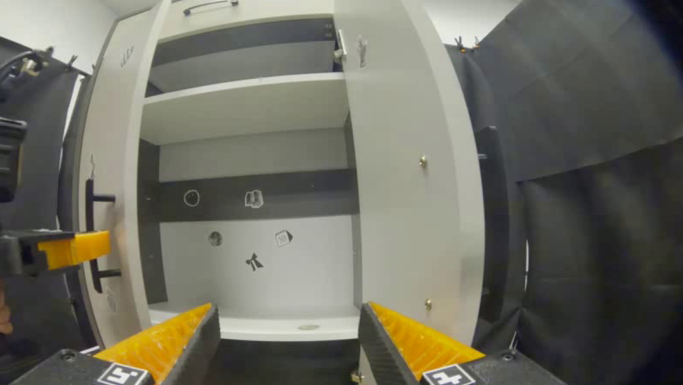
The camera sees the spot at pixel (x=395, y=175) at a depth of 22.3 centimeters.
The distance from the camera to the spot at pixel (x=344, y=334) is 39.9 centimeters.
Relative to the camera, the spot at pixel (x=283, y=169) sits at a depth of 67.4 centimeters.
